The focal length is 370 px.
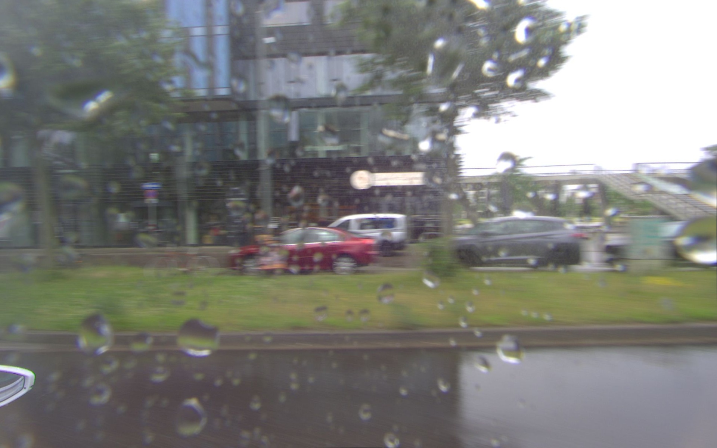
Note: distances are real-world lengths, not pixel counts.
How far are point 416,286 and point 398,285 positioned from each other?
38 cm

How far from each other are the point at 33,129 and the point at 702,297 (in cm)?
1472

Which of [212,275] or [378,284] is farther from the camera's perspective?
[212,275]

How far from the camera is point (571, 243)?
10107 millimetres

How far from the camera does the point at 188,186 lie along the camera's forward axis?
9.81 metres

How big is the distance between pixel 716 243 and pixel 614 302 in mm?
7106

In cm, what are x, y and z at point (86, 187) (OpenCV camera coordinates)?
(-1753, -266, 2362)

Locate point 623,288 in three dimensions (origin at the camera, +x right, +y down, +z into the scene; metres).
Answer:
(5.11, 1.07, 7.07)

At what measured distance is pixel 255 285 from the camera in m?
7.90

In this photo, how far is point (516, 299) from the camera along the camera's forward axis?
20.3ft

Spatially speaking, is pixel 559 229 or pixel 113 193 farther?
pixel 113 193

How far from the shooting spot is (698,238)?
10058 millimetres

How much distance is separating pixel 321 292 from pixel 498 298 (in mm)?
3128

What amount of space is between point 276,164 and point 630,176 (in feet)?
133

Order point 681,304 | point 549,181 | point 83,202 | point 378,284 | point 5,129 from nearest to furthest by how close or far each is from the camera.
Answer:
point 681,304 < point 378,284 < point 5,129 < point 83,202 < point 549,181

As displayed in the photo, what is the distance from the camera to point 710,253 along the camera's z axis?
8879 mm

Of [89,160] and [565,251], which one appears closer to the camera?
[565,251]

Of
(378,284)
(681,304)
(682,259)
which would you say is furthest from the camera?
(682,259)

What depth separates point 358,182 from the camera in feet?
69.2

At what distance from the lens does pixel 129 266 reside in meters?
12.8

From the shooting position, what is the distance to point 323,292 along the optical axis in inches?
271

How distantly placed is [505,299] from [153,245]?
2304 cm

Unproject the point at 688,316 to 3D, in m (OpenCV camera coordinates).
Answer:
(4.45, 1.12, 4.95)
